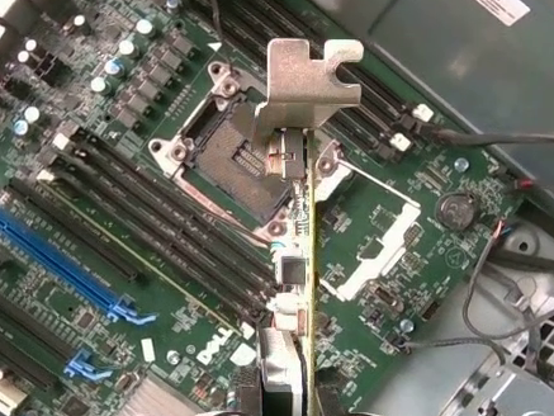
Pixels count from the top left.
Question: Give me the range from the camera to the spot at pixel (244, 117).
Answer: Estimated at 28.9 centimetres.

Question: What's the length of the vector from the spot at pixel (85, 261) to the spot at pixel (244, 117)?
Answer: My estimate is 12.4 centimetres.

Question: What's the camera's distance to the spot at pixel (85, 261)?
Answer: About 28.5 centimetres.

